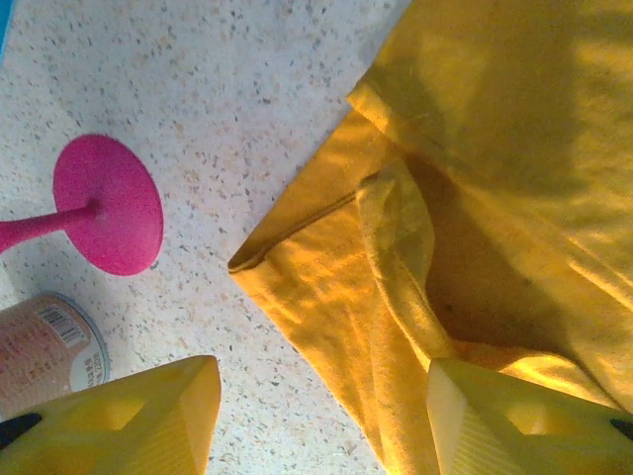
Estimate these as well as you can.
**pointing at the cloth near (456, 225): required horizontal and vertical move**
Right by 4.6 centimetres / up by 1.6 centimetres

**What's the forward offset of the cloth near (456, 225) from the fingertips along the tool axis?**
About 5.4 centimetres

